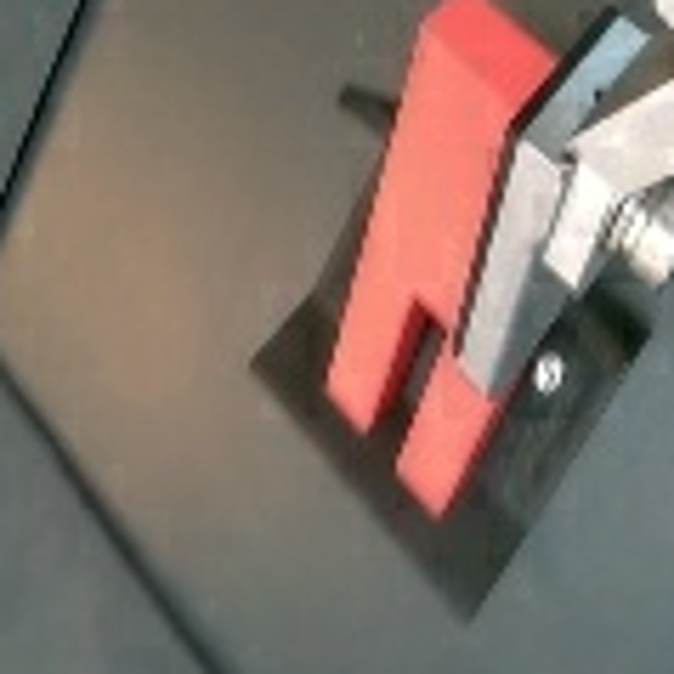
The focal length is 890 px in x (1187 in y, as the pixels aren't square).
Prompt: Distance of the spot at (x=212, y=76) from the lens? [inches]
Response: The depth is 16.5 in.

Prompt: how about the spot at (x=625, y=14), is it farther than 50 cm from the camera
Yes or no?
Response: no

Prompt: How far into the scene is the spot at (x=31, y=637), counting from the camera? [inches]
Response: About 17.0 in.

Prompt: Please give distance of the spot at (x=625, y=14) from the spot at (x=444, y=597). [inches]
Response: 7.2 in or so.

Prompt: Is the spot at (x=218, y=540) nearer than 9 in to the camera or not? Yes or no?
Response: no

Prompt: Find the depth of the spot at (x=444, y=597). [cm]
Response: The spot at (x=444, y=597) sits about 35.7 cm away.

